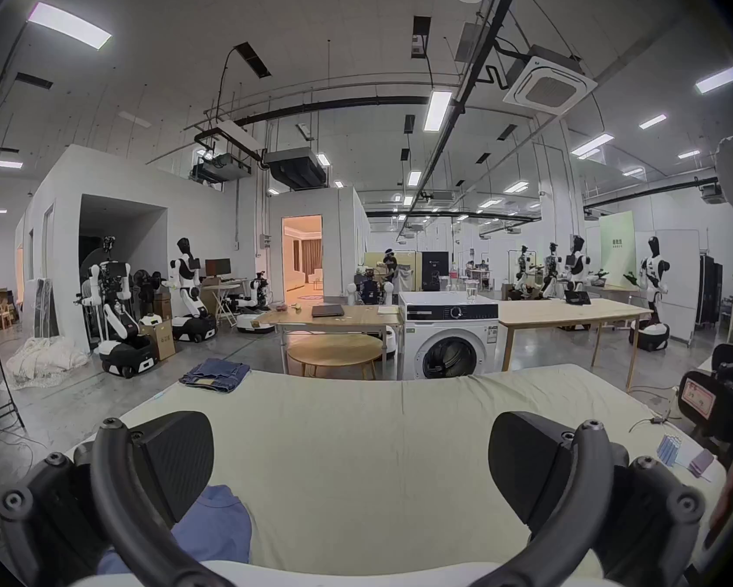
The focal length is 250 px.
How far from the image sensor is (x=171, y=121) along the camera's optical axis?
3.93 m

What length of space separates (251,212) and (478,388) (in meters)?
6.09

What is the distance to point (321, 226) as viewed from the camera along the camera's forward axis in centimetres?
618.7

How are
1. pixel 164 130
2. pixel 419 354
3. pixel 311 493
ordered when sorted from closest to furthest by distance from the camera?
1. pixel 311 493
2. pixel 419 354
3. pixel 164 130

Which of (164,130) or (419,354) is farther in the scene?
(164,130)

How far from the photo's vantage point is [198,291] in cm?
320.4

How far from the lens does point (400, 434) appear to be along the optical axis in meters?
0.67

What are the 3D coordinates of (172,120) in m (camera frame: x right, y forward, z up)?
(-4.782, 3.917, 4.424)

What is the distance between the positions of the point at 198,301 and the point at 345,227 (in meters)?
4.07

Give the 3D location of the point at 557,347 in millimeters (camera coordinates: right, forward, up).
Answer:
(2614, 2707, -730)

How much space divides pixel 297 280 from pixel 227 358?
4.29 metres

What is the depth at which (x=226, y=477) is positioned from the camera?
429 mm

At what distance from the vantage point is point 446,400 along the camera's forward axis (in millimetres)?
860

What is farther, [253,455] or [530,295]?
[530,295]

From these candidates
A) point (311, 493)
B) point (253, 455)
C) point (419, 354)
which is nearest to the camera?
point (311, 493)

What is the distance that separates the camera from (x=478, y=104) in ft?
15.26

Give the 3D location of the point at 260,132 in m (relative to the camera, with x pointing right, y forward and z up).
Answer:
(-2.506, 4.840, 3.922)

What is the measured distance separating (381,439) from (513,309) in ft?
4.91

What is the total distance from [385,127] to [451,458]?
306.88 inches

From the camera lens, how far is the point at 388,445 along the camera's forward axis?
618 mm

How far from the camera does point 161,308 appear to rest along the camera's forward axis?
3415 millimetres

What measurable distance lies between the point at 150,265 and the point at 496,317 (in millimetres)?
5550

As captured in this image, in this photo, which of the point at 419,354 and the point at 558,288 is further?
the point at 558,288
